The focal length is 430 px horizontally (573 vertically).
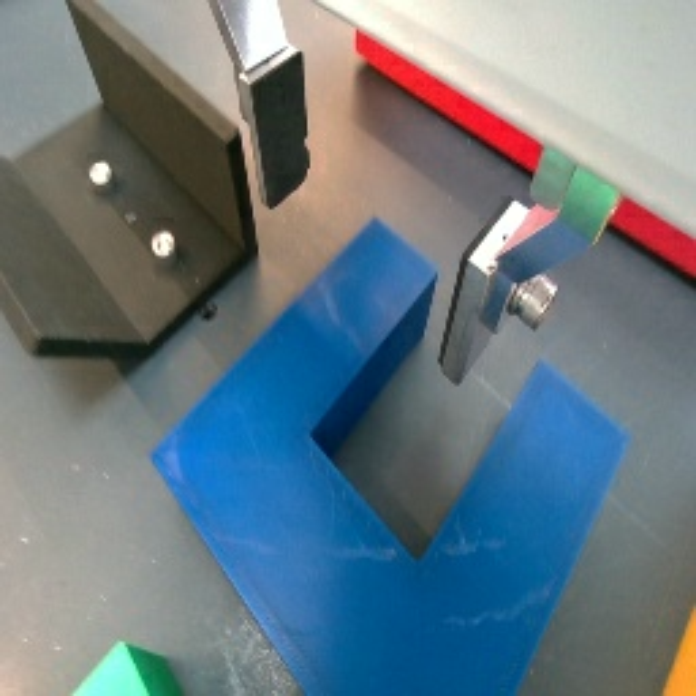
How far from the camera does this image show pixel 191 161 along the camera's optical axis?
0.177 m

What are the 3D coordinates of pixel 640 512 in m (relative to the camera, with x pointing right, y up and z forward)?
(0.103, -0.043, 0.144)

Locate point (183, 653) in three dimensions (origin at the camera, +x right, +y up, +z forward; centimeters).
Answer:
(-4.7, -6.9, 12.6)

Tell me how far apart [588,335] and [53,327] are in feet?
0.652

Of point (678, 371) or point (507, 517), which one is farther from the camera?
point (678, 371)

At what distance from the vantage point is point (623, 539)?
0.141m

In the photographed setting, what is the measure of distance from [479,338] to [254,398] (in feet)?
0.226

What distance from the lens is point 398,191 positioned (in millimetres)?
210

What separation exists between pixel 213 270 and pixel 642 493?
17.5cm

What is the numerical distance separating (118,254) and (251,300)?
60mm

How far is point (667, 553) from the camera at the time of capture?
0.139 meters

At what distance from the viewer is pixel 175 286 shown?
6.89 inches

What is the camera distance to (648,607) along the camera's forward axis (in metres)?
0.132

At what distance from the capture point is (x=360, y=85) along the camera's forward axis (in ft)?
0.811

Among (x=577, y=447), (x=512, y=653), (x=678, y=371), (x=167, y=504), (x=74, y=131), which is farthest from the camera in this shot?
(x=74, y=131)

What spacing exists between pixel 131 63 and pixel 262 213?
6.9 cm

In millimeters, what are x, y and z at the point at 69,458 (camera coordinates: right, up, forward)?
(-97, -30, 151)

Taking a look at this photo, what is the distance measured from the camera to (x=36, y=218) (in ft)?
0.589

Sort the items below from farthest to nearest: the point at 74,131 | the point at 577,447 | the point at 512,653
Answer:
the point at 74,131
the point at 577,447
the point at 512,653

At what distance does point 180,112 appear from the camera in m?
0.163

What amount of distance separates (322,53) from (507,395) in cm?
19.5

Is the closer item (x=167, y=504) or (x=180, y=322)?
(x=167, y=504)

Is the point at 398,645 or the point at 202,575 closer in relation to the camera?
the point at 398,645
